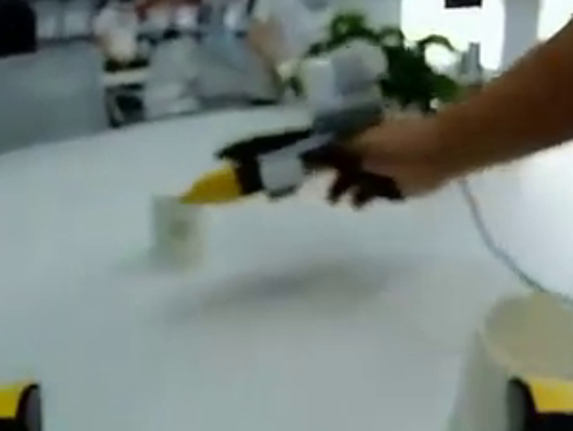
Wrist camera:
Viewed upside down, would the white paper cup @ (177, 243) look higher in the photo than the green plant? yes
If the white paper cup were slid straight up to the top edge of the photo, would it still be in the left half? yes
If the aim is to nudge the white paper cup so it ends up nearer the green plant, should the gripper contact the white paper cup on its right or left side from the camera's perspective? left
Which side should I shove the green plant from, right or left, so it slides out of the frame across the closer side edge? left
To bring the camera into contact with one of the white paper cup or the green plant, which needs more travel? the green plant
